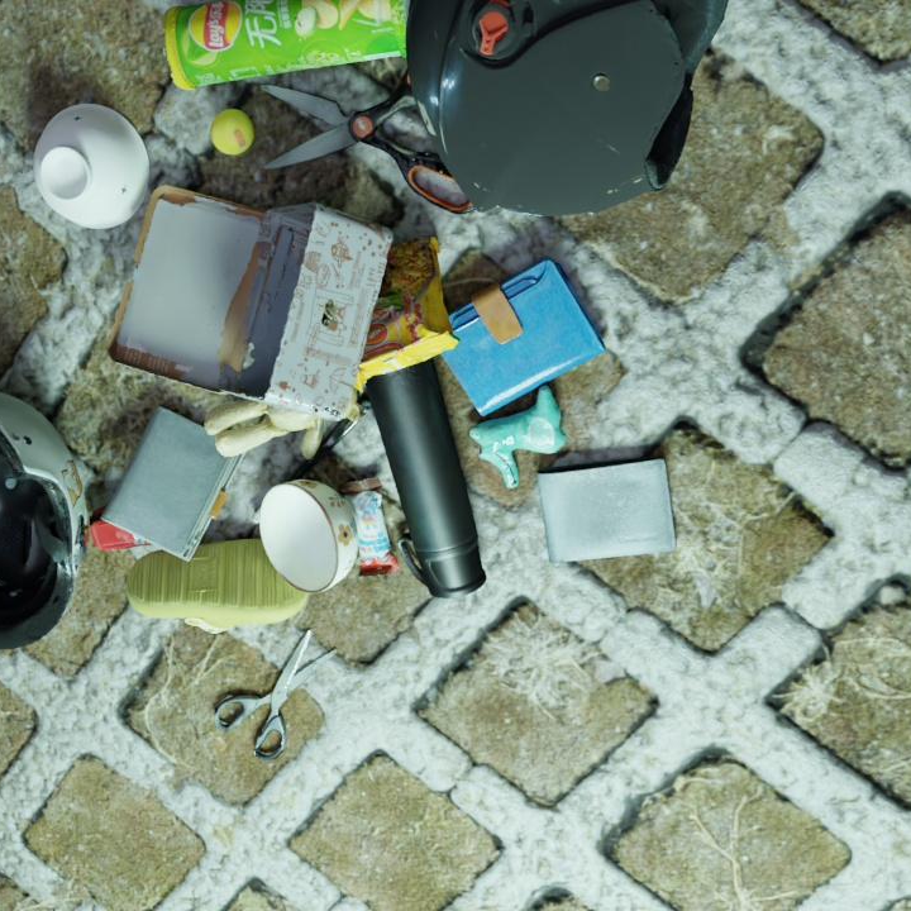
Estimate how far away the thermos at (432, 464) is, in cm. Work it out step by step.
Edges: (399, 370), (455, 595)
Actual span across the view ≈ 22.3 cm
Apparent span = √((455 - 399)² + (595 - 370)²) = 232 px
Focal length ≈ 1160 px
Depth = focal length · actual span / apparent span = 1160 · 22.3 / 232 = 111.5 cm
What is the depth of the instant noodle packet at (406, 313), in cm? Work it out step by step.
Edges: (398, 243), (361, 391)
Actual span across the view ≈ 13.7 cm
Apparent span = √((398 - 361)² + (391 - 243)²) = 153 px
Depth = focal length · actual span / apparent span = 1160 · 13.7 / 153 = 103.9 cm
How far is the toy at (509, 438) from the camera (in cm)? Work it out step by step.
Edges: (479, 457), (560, 410)
Actual span across the view ≈ 8.8 cm
Apparent span = √((560 - 479)² + (457 - 410)²) = 94 px
Depth = focal length · actual span / apparent span = 1160 · 8.8 / 94 = 108.6 cm
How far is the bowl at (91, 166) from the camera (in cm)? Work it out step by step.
Edges: (91, 103), (91, 229)
Actual span across the view ≈ 11.8 cm
Apparent span = 229 - 103 = 126 px
Depth = focal length · actual span / apparent span = 1160 · 11.8 / 126 = 108.6 cm
